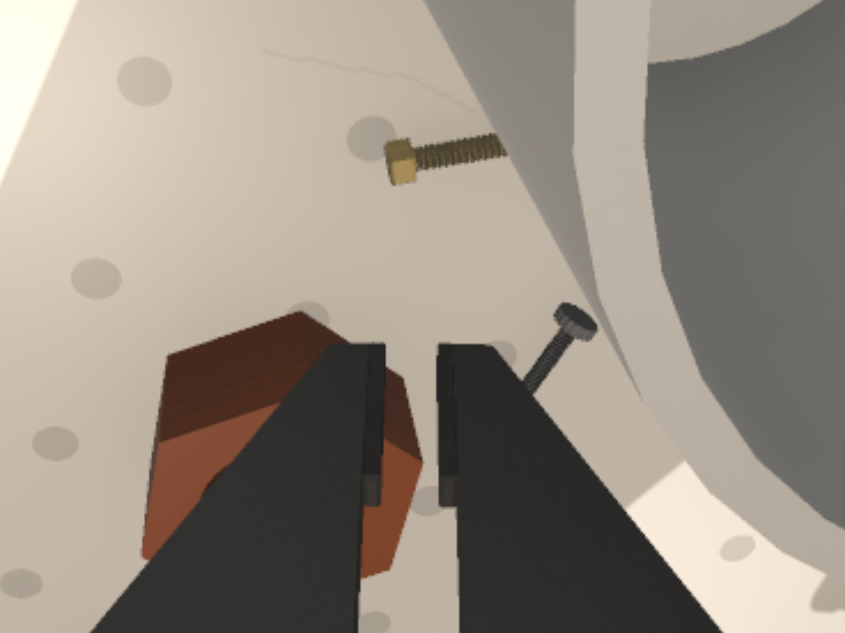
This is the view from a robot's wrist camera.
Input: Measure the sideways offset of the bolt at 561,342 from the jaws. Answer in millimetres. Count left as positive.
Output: -24
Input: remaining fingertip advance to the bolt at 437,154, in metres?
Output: 0.042
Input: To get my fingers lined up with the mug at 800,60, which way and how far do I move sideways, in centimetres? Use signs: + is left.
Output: -5.1
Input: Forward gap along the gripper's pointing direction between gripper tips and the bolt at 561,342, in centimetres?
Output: 3.9
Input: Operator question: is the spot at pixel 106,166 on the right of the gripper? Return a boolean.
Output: false
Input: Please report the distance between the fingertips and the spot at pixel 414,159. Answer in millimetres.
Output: 41
